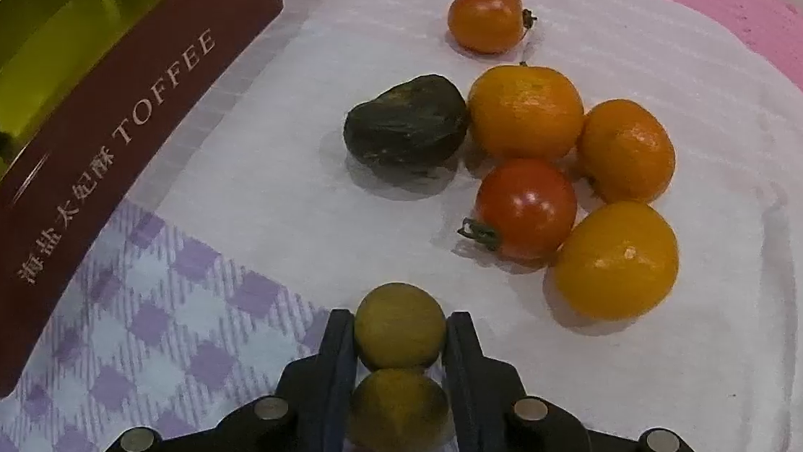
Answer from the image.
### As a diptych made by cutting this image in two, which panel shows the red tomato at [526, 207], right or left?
Right.

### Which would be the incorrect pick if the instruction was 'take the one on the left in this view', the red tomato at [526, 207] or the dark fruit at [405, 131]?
The red tomato.

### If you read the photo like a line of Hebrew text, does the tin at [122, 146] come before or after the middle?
After.

